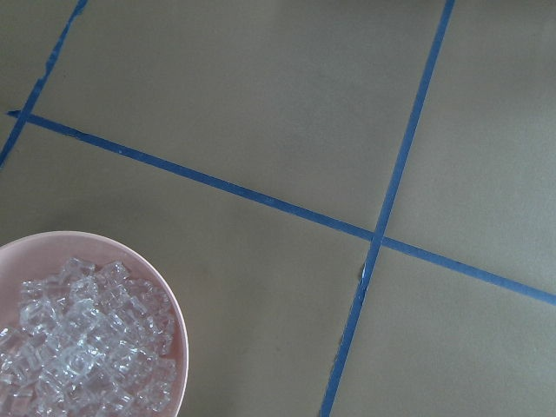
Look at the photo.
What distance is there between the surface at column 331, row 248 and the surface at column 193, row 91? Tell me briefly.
Estimated: 23.1 cm.

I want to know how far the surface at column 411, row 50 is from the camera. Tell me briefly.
Roughly 47.0 cm from the viewpoint.

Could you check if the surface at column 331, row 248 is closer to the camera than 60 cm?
Yes

